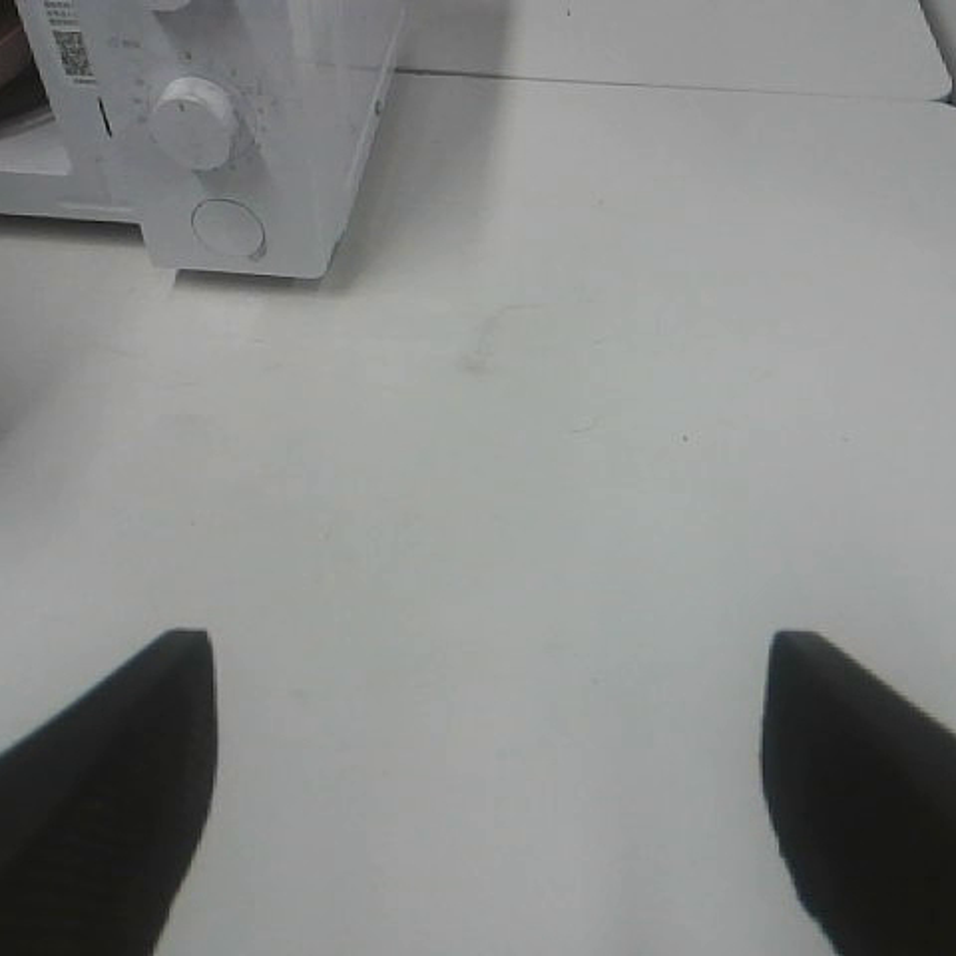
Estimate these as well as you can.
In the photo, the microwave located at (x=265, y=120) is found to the left of the gripper.
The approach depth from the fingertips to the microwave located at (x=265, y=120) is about 37.7 cm.
